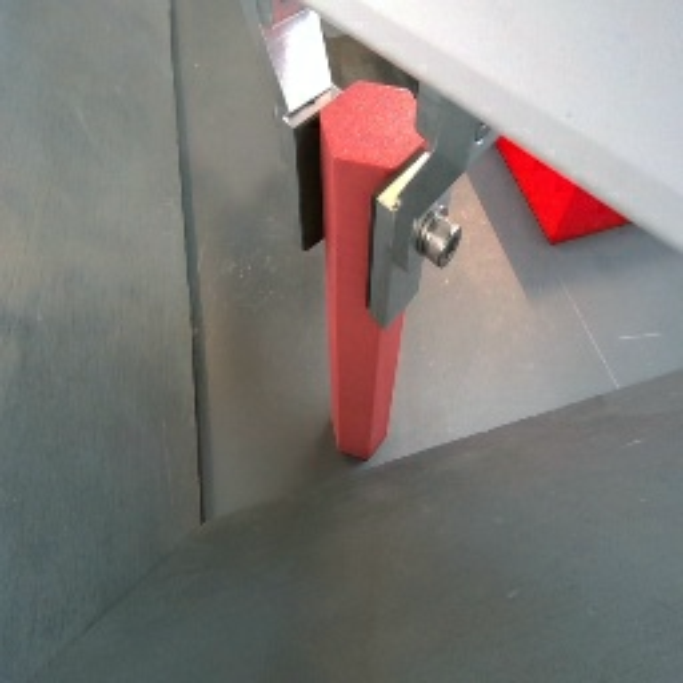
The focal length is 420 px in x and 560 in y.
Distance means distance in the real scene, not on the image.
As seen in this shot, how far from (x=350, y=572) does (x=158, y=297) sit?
0.564 ft

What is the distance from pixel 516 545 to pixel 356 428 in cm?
8.7

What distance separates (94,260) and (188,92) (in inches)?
8.05

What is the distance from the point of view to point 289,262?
0.295 metres

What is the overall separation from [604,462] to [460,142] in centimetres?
14.4

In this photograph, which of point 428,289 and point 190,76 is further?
point 190,76

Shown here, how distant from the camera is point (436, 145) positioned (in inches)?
3.86

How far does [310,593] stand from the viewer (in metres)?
0.148

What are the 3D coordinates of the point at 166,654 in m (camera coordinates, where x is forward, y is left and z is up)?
(0.136, 0.055, -0.078)

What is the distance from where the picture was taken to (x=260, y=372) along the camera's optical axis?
0.260 metres

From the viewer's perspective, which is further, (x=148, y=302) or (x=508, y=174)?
(x=508, y=174)

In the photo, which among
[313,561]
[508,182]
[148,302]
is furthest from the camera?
[508,182]

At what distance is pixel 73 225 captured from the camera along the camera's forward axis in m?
0.231

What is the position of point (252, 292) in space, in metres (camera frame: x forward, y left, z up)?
(0.285, 0.056, 0.025)

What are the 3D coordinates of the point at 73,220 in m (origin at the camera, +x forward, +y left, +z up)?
(0.233, 0.147, 0.051)

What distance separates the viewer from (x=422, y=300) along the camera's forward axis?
0.281 metres

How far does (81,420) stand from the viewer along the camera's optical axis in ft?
0.626

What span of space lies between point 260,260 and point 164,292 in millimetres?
69

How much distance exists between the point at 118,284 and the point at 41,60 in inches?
5.27

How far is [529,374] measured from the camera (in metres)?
0.256

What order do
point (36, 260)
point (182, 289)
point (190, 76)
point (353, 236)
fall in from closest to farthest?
point (353, 236) < point (36, 260) < point (182, 289) < point (190, 76)

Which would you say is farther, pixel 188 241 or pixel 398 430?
pixel 188 241

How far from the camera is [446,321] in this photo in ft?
0.896
